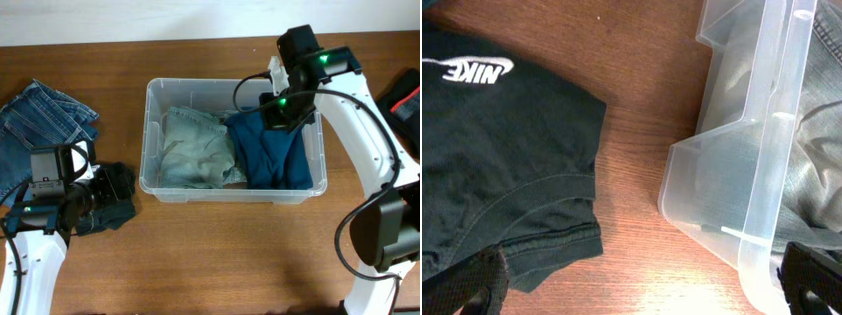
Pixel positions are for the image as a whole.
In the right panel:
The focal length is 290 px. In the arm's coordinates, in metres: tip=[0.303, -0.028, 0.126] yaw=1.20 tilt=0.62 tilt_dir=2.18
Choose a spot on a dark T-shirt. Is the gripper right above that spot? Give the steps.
Dark T-shirt: pixel (462, 148)
Spot straight below the gripper: (585, 210)
Offset right in the image ≈ -0.077 m
Offset up in the image ≈ 0.042 m
Image right, in the arm's axes = (cos(yaw), sin(yaw)) = (cos(1.20), sin(1.20)) = (0.362, 0.932)
Image up, in the arm's axes = (-sin(yaw), cos(yaw)) = (-0.932, 0.362)
Move = offset right × image right + offset up × image up = -0.077 × (0.362, 0.932) + 0.042 × (-0.932, 0.362) = (-0.067, -0.057) m
New position = tip + move = (0.303, -0.028) + (-0.067, -0.057) = (0.236, -0.085) m
Distance to move = √((-0.067)² + (-0.057)²) = 0.088 m
Lined up (within 0.02 m)? 0.088 ≥ 0.02, so no
